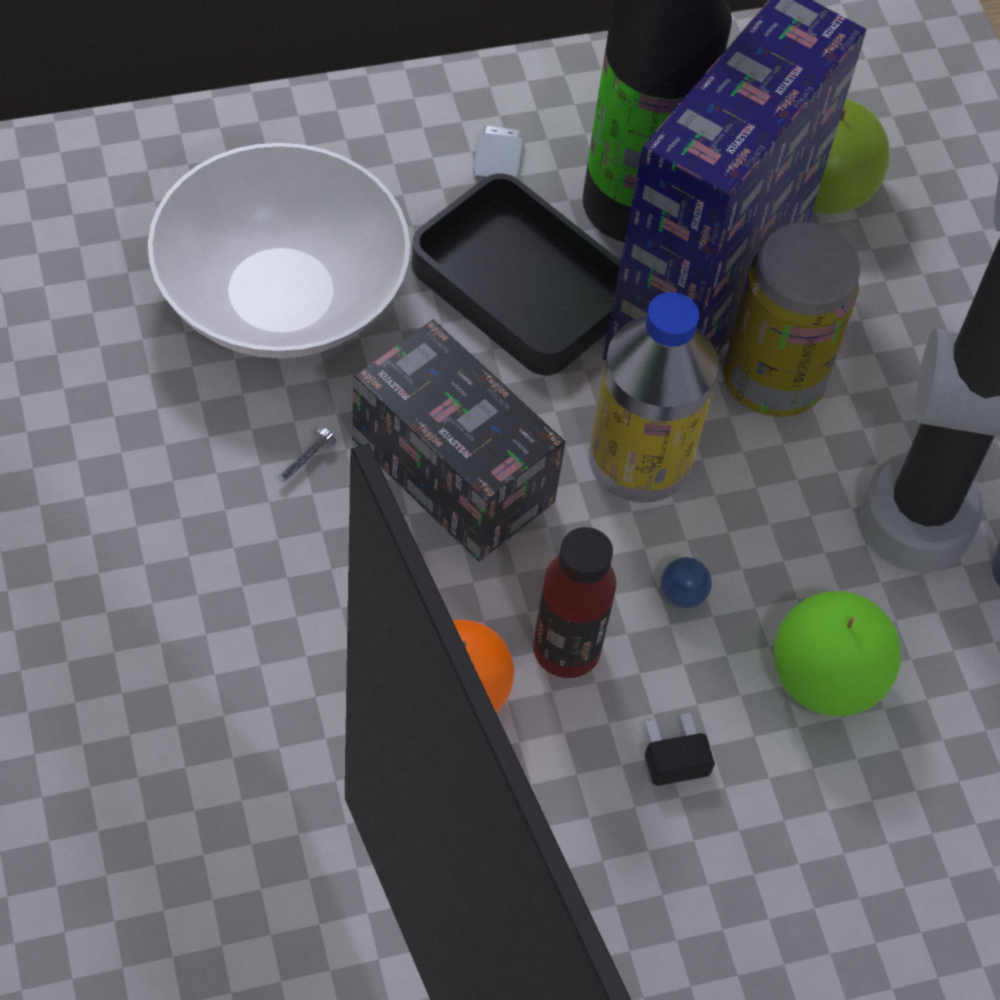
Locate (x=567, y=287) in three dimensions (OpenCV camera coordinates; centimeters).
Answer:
(4.6, -14.4, 148.9)

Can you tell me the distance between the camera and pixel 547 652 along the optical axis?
132.2 cm

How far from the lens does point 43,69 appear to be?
1.780m

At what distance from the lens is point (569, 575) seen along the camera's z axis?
1.248m

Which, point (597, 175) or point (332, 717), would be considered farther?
point (597, 175)

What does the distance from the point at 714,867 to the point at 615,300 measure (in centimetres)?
36.8

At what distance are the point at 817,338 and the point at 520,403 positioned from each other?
0.191 m

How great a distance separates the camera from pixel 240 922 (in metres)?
1.245

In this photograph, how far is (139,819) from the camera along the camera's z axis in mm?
1273

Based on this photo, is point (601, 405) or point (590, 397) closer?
point (601, 405)

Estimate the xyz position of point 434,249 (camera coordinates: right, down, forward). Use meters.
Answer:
(-0.045, -0.171, 1.498)

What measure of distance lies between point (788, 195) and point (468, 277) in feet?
0.748

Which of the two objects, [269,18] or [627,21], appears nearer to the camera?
[627,21]

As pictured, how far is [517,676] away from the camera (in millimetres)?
1337

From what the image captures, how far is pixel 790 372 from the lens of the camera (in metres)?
1.398

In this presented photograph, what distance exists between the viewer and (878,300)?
1.505 m

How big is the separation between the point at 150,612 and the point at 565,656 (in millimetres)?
256
